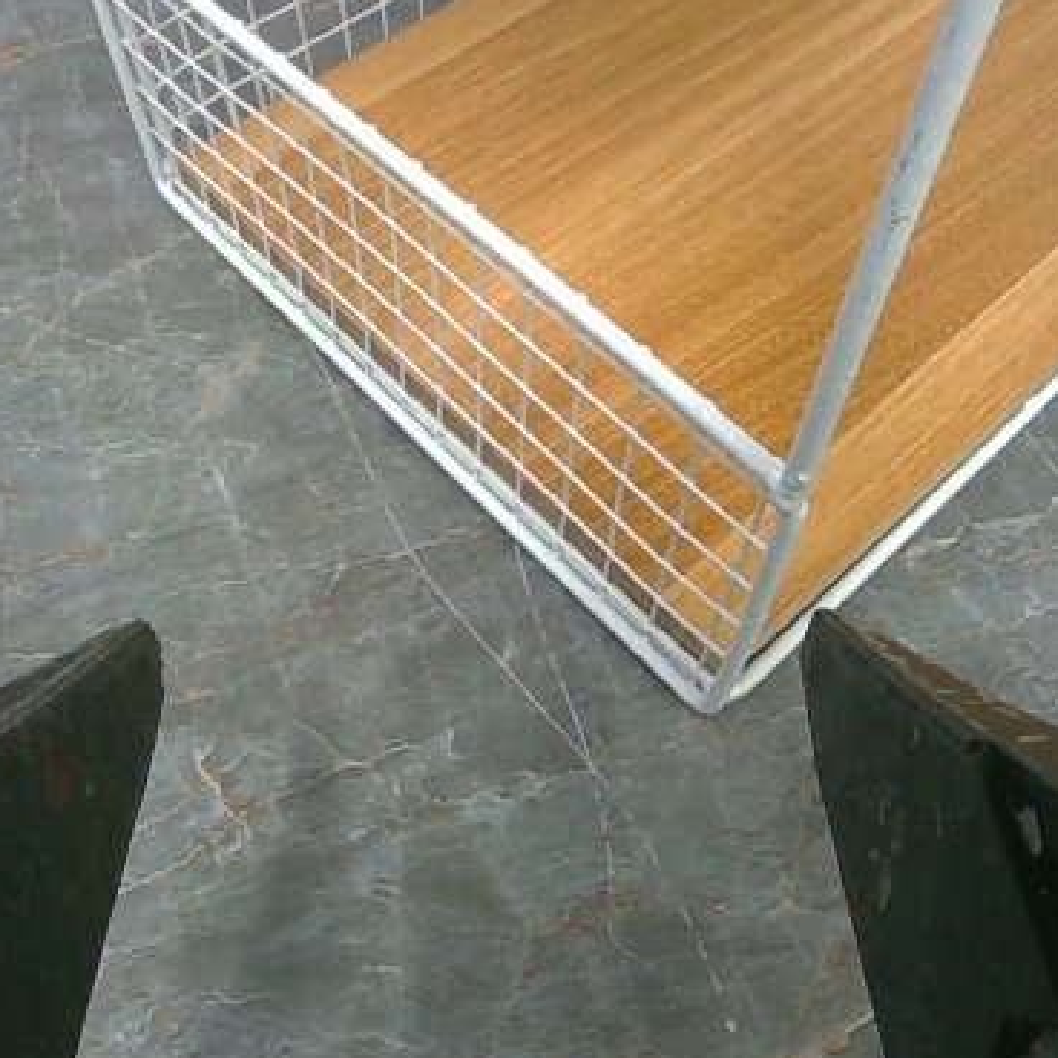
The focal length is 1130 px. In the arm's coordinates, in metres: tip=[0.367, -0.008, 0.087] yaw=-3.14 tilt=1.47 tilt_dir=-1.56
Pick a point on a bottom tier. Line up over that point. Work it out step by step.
Bottom tier: at (671, 102)
Going straight down, the gripper lands at: (497, 827)
Offset right in the image ≈ 0.046 m
Offset up in the image ≈ 0.185 m
Image right, in the arm's axes = (cos(yaw), sin(yaw)) = (cos(-3.14), sin(-3.14)) = (-1.000, -0.002)
Image up, in the arm's axes = (-sin(yaw), cos(yaw)) = (0.002, -1.000)
Move = offset right * image right + offset up * image up = 0.046 * (-1.000, -0.002) + 0.185 * (0.002, -1.000) = (-0.046, -0.185) m
Goal = tip + move = (0.367, -0.008) + (-0.046, -0.185) = (0.321, -0.193) m
Length of the move = sqrt((-0.046)^2 + (-0.185)^2) = 0.191 m
Lined up to begin with (within 0.02 m)? 0.191 >= 0.02, so no
